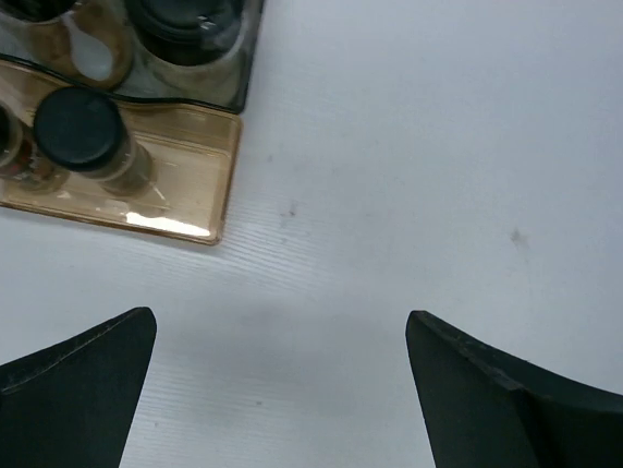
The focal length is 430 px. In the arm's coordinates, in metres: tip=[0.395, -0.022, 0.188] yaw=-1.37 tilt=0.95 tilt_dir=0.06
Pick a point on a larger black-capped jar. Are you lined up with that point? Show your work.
Larger black-capped jar: pixel (186, 22)
Spot straight below the gripper: (245, 304)
Offset right in the image ≈ -0.038 m
Offset up in the image ≈ 0.138 m
Image right, in the arm's axes = (cos(yaw), sin(yaw)) = (cos(-1.37), sin(-1.37)) = (0.199, -0.980)
Image up, in the arm's axes = (-sin(yaw), cos(yaw)) = (0.980, 0.199)
Move = offset right × image right + offset up × image up = -0.038 × (0.199, -0.980) + 0.138 × (0.980, 0.199) = (0.128, 0.065) m
Goal = tip + move = (0.395, -0.022) + (0.128, 0.065) = (0.523, 0.043) m
Distance to move = √(0.128² + 0.065²) = 0.144 m
Lined up (within 0.02 m)? 0.144 ≥ 0.02, so no
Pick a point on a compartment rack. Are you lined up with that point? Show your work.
Compartment rack: pixel (186, 208)
Spot straight below the gripper: (245, 304)
Offset right in the image ≈ -0.043 m
Offset up in the image ≈ 0.069 m
Image right, in the arm's axes = (cos(yaw), sin(yaw)) = (cos(-1.37), sin(-1.37)) = (0.199, -0.980)
Image up, in the arm's axes = (-sin(yaw), cos(yaw)) = (0.980, 0.199)
Move = offset right × image right + offset up × image up = -0.043 × (0.199, -0.980) + 0.069 × (0.980, 0.199) = (0.059, 0.056) m
Goal = tip + move = (0.395, -0.022) + (0.059, 0.056) = (0.454, 0.034) m
Distance to move = √(0.059² + 0.056²) = 0.081 m
Lined up (within 0.02 m)? 0.081 ≥ 0.02, so no
